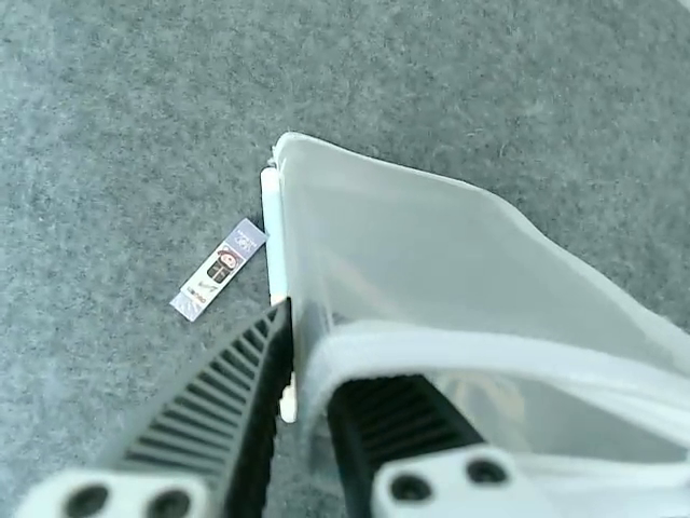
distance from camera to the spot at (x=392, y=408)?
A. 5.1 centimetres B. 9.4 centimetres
B
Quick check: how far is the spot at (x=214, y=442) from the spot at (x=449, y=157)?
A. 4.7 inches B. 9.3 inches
B
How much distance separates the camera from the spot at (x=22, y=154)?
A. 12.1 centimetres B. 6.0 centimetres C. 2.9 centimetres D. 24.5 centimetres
D
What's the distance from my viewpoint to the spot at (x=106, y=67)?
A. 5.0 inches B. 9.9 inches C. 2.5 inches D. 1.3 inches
B
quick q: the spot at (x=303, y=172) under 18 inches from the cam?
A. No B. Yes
B
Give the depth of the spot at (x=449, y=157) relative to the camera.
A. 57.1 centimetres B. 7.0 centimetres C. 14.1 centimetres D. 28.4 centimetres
D
